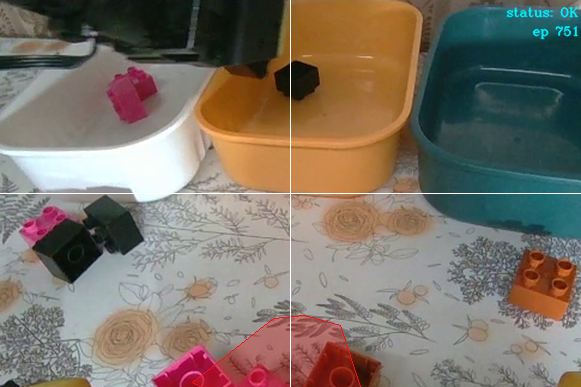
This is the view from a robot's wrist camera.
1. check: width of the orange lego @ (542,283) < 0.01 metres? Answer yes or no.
no
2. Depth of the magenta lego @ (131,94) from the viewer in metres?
0.453 metres
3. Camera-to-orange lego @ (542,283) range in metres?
0.277 metres
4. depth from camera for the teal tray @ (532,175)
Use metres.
0.274 metres
